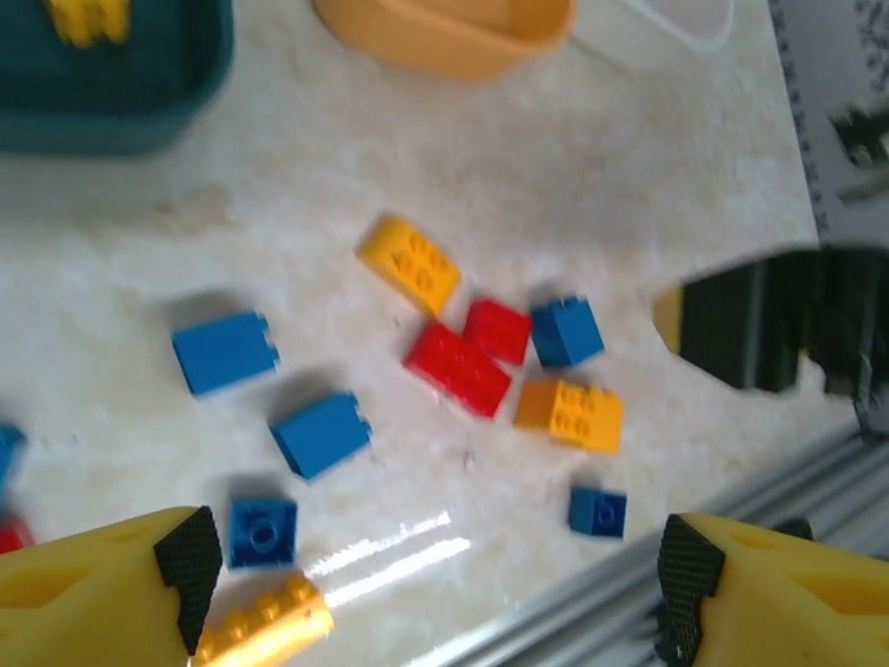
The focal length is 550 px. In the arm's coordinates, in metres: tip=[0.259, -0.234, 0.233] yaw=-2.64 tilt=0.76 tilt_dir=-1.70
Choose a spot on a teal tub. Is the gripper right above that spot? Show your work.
Teal tub: at (125, 97)
Going straight down, the gripper lands at: (230, 453)
Offset right in the image ~ -0.061 m
Offset up in the image ~ 0.177 m
Image right, in the arm's axes = (cos(yaw), sin(yaw)) = (cos(-2.64), sin(-2.64)) = (-0.877, -0.481)
Image up, in the arm's axes = (-sin(yaw), cos(yaw)) = (0.481, -0.877)
Move = offset right * image right + offset up * image up = -0.061 * (-0.877, -0.481) + 0.177 * (0.481, -0.877) = (0.139, -0.126) m
Target = tip + move = (0.259, -0.234) + (0.139, -0.126) = (0.398, -0.360) m
Distance to move = sqrt(0.139**2 + (-0.126)**2) = 0.188 m
Lined up (within 0.02 m)? 0.188 >= 0.02, so no
